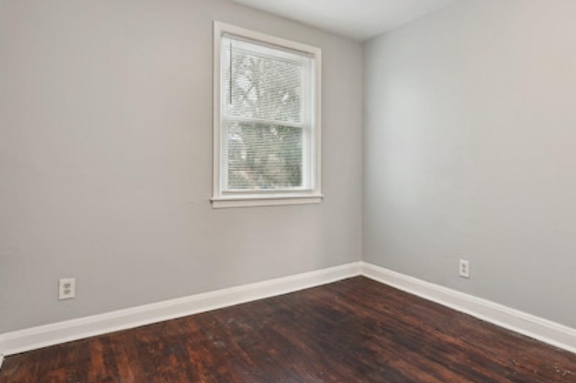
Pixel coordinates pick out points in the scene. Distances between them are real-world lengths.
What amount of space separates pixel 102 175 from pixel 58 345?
3.60 feet

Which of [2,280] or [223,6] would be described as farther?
[223,6]

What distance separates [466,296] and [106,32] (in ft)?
10.9

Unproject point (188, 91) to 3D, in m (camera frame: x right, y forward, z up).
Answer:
(-0.76, 2.91, 0.79)

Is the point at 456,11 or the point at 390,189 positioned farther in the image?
the point at 390,189

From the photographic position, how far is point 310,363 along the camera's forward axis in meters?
2.19

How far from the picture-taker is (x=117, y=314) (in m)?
2.76

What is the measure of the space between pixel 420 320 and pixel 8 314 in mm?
2692

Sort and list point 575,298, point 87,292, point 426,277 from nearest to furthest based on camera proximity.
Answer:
1. point 575,298
2. point 87,292
3. point 426,277

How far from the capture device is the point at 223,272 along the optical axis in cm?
315

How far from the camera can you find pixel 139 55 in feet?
8.97

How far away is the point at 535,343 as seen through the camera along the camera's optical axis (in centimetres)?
223

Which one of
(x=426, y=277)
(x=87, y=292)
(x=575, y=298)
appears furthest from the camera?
(x=426, y=277)

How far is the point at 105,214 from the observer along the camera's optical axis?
2.70m

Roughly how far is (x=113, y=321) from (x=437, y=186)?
8.75 ft

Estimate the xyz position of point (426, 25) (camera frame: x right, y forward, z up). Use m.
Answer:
(1.26, 3.05, 1.50)

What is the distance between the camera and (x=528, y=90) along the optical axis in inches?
90.4

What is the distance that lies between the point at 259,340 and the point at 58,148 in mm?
1812

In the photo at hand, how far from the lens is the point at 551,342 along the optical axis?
222cm

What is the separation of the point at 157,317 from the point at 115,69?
5.95ft

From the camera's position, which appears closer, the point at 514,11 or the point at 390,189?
the point at 514,11

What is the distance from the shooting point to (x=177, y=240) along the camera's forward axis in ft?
9.67

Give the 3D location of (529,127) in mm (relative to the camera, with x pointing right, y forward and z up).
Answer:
(1685, 2310, 446)
